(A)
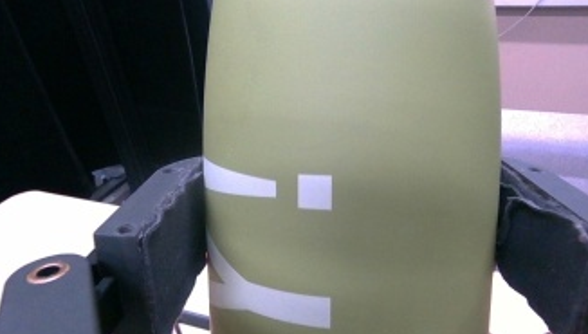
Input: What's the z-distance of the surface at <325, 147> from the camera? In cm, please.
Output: From the viewpoint of this photo, the surface at <325, 147> is 6.7 centimetres away.
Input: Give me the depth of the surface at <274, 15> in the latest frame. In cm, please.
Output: The depth of the surface at <274, 15> in the latest frame is 6.6 centimetres.
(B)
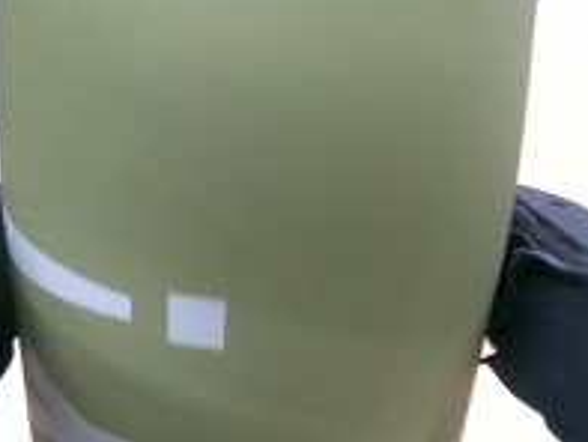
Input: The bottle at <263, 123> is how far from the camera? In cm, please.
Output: From the viewpoint of this photo, the bottle at <263, 123> is 6.2 centimetres away.
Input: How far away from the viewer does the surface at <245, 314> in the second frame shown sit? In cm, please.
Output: The z-distance from the camera to the surface at <245, 314> in the second frame shown is 6.9 centimetres.
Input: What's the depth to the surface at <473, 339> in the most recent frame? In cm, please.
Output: Measured from the camera, the surface at <473, 339> in the most recent frame is 8.6 centimetres away.
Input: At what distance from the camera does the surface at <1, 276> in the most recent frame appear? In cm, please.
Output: Seen from the camera, the surface at <1, 276> in the most recent frame lies at a depth of 8.4 centimetres.
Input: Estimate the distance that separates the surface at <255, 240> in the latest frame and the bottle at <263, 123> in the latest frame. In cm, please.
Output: The actual distance between the surface at <255, 240> in the latest frame and the bottle at <263, 123> in the latest frame is close to 1.2 centimetres.
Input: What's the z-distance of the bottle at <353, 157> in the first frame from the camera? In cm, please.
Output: The range from the camera to the bottle at <353, 157> in the first frame is 6.6 centimetres.
